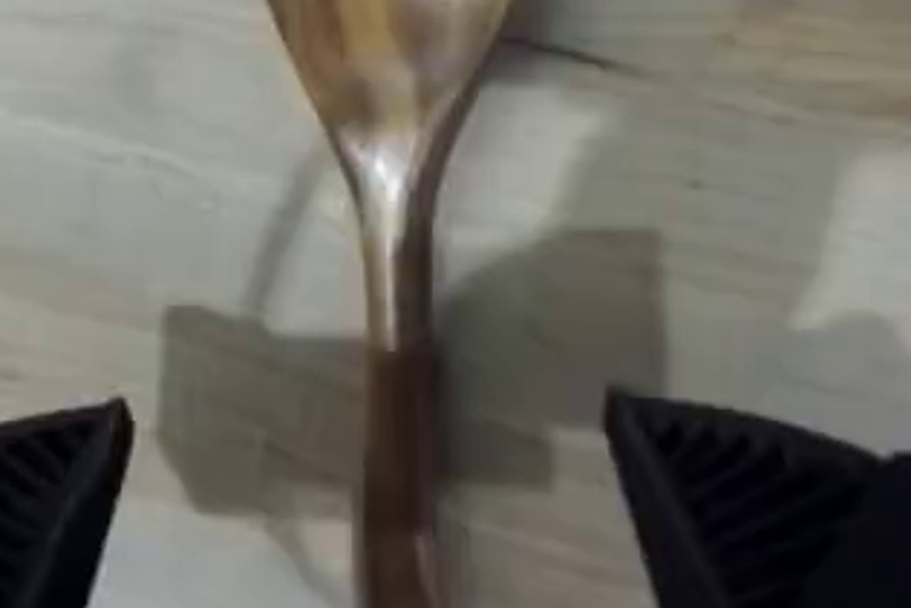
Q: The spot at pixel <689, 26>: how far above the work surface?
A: ~0 mm
